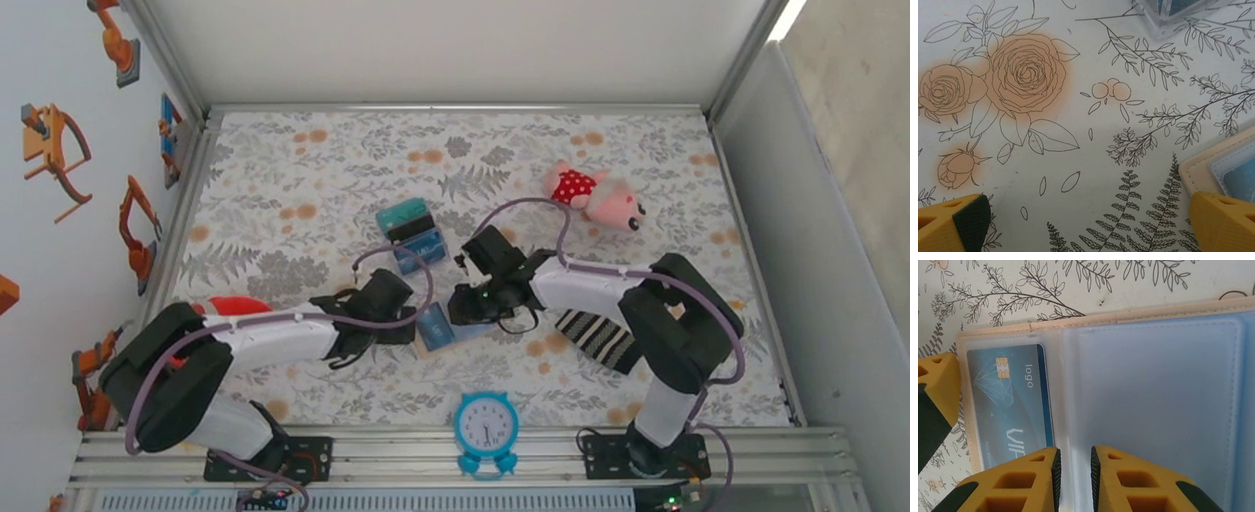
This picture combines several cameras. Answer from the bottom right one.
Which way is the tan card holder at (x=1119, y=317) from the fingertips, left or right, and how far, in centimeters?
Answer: Right by 1.8 cm.
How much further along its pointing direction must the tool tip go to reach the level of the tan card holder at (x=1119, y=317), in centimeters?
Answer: 2.4 cm.
